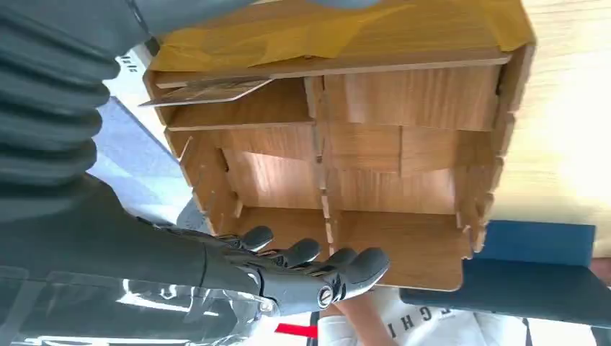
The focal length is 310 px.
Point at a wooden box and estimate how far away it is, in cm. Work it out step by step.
Position in the image: (349, 158)
Opposite edges: (189, 185), (502, 166)
Span in pixels = sqrt((502 - 189)^2 + (185 - 166)^2) = 314 px
True span ≈ 20.4 cm
Distance = focal length * true span / span in pixels = 310 * 20.4 / 314 = 20.1 cm
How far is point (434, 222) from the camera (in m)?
0.249
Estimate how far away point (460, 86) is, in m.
0.164
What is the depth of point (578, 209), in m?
0.366
